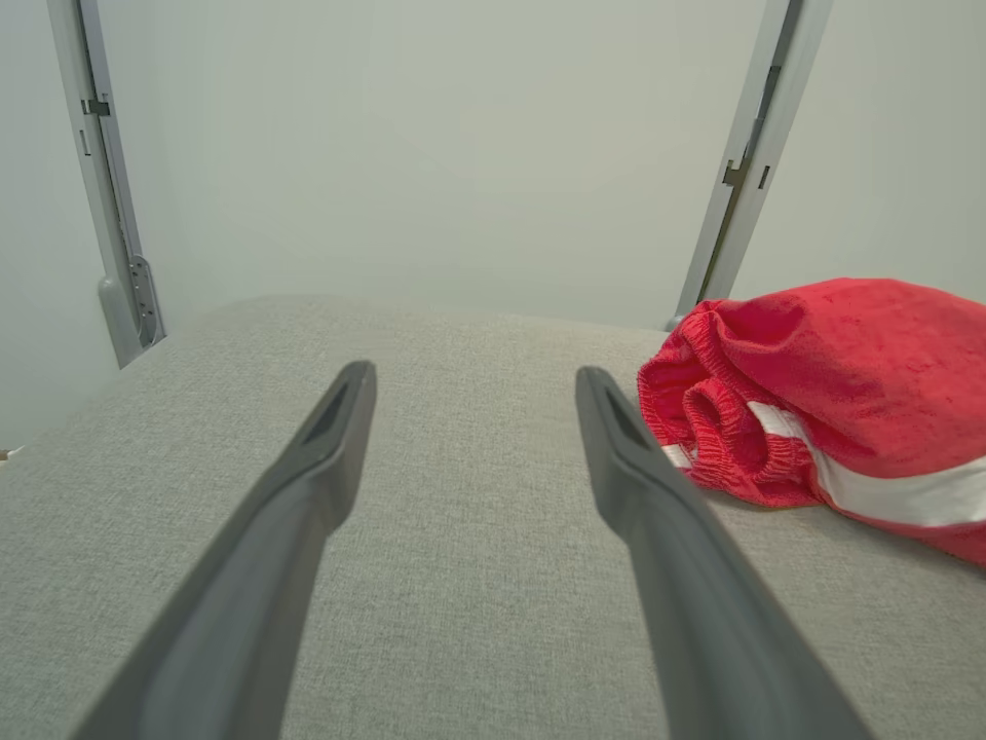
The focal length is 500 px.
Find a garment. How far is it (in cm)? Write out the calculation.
Pixel: (859, 397)
Opposite edges: (864, 521), (932, 289)
Span in pixels = √((932 - 864)² + (521 - 289)²) = 242 px
Real span ≈ 12.7 cm
Distance = focal length × real span / span in pixels = 500 × 12.7 / 242 = 26.2 cm
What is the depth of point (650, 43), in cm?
69.5
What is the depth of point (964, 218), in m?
0.743
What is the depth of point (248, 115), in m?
0.786
